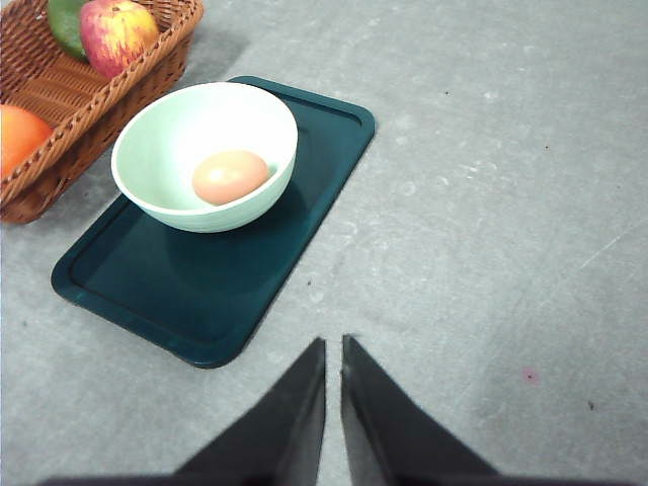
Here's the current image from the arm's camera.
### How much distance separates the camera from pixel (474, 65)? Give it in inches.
18 inches

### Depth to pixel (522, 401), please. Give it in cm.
28 centimetres

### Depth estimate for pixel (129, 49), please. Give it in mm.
410 millimetres

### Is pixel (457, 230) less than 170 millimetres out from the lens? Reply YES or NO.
NO

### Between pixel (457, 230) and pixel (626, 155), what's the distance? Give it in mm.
167 millimetres

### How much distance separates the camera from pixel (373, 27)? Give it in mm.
511 millimetres

